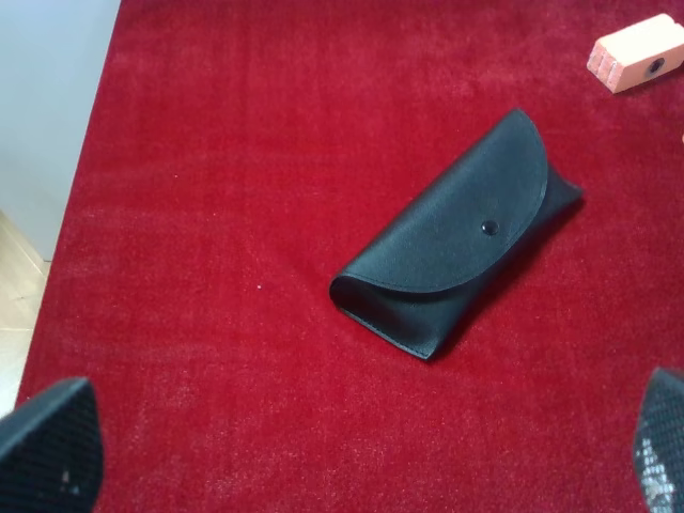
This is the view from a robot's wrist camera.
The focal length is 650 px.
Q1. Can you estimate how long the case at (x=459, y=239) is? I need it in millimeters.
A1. 156 mm.

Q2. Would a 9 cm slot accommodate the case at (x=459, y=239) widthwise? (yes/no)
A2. Yes.

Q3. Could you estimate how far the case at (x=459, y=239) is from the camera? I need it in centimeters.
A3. 38.1 cm.

